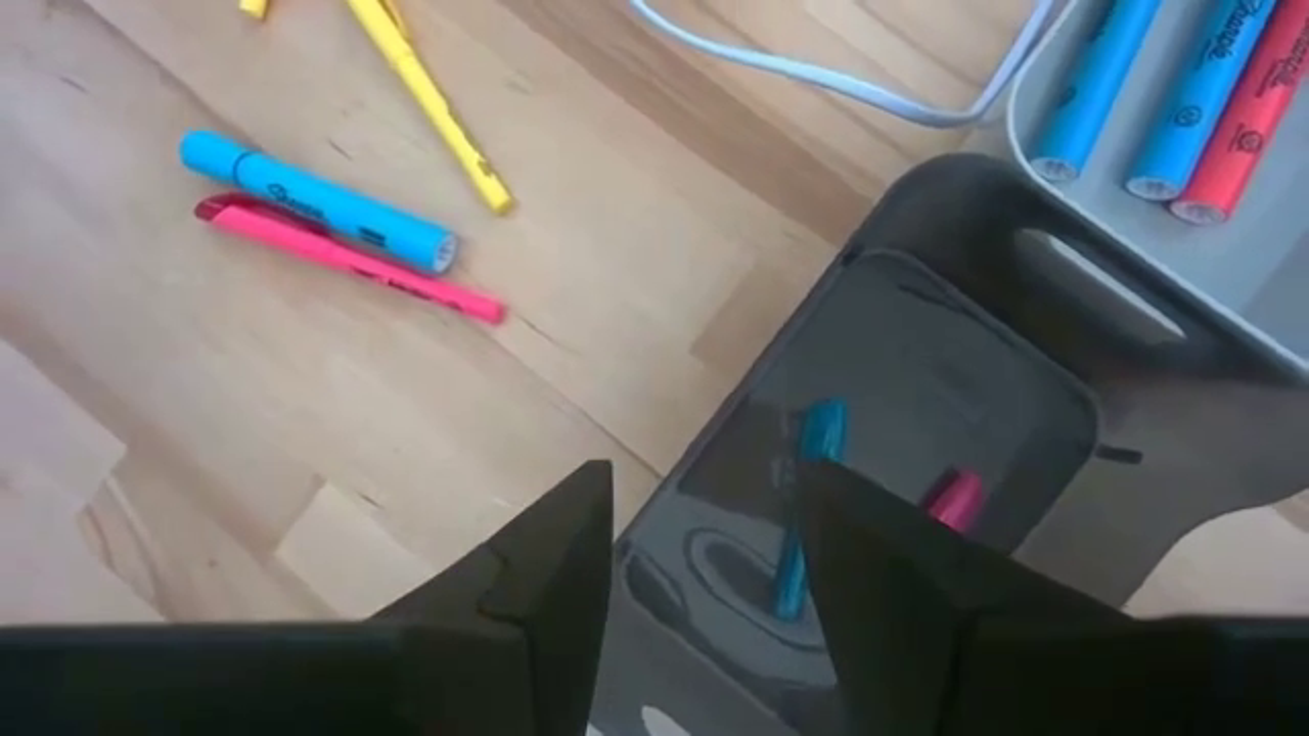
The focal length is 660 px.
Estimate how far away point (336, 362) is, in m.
0.280
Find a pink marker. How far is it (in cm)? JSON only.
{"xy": [242, 215], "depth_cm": 27.2}
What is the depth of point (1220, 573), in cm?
25.3
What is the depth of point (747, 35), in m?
0.270
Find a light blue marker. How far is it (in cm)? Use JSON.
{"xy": [1101, 68], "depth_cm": 24.0}
